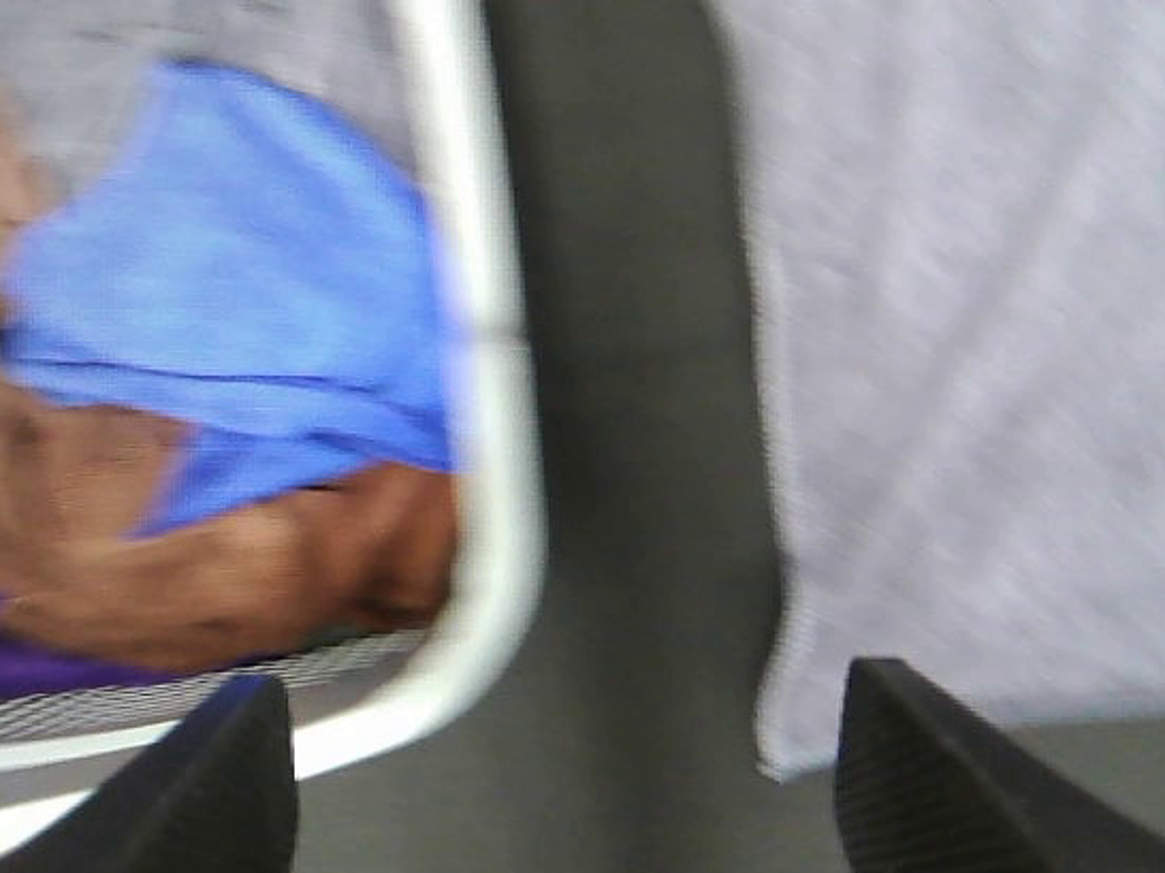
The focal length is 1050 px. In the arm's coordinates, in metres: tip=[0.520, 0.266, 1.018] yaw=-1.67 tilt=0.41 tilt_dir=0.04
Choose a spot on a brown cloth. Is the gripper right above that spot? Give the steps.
Brown cloth: at (28, 491)
Where the gripper would land: (585, 581)
Offset right in the picture ≈ -0.187 m
Offset up in the picture ≈ 0.031 m
Picture right, in the arm's axes = (cos(yaw), sin(yaw)) = (cos(-1.67), sin(-1.67)) = (-0.099, -0.995)
Picture up, in the arm's axes = (-sin(yaw), cos(yaw)) = (0.995, -0.099)
Move = offset right × picture right + offset up × picture up = -0.187 × (-0.099, -0.995) + 0.031 × (0.995, -0.099) = (0.049, 0.183) m
Goal = tip + move = (0.520, 0.266) + (0.049, 0.183) = (0.569, 0.449) m
Length of the move = √(0.049² + 0.183²) = 0.189 m
Lined up (within 0.02 m)? 0.189 ≥ 0.02, so no
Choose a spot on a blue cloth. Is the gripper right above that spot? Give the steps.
Blue cloth: at (242, 287)
Where the gripper would land: (585, 581)
Offset right in the picture ≈ -0.121 m
Offset up in the picture ≈ 0.103 m
Picture right, in the arm's axes = (cos(yaw), sin(yaw)) = (cos(-1.67), sin(-1.67)) = (-0.099, -0.995)
Picture up, in the arm's axes = (-sin(yaw), cos(yaw)) = (0.995, -0.099)
Move = offset right × picture right + offset up × picture up = -0.121 × (-0.099, -0.995) + 0.103 × (0.995, -0.099) = (0.114, 0.110) m
Goal = tip + move = (0.520, 0.266) + (0.114, 0.110) = (0.634, 0.376) m
Length of the move = √(0.114² + 0.110²) = 0.158 m
Lined up (within 0.02 m)? 0.158 ≥ 0.02, so no
